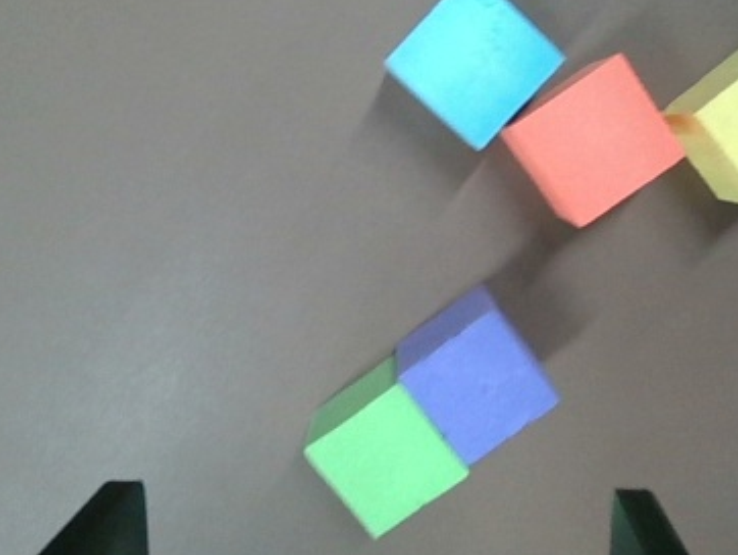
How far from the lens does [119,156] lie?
43.8cm

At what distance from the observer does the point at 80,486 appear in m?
0.476

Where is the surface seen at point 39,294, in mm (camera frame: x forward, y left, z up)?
(455, 182, -9)

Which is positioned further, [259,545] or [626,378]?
[259,545]

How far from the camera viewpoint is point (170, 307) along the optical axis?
45.3 centimetres

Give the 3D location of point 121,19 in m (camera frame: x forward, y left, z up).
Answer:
(0.423, 0.131, 0.138)

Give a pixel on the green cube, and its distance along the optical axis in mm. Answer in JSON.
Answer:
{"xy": [382, 451], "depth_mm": 400}

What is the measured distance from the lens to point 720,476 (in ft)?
1.497

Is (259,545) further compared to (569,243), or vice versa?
(259,545)

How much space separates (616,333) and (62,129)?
0.327m

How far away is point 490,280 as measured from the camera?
441 millimetres

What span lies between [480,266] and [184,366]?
17.6 centimetres

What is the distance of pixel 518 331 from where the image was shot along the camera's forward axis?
44.6 centimetres

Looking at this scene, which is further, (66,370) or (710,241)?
(66,370)

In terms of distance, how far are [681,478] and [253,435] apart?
0.251m

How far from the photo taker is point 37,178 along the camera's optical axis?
0.442 m

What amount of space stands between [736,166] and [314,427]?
252 mm

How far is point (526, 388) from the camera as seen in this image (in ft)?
1.277
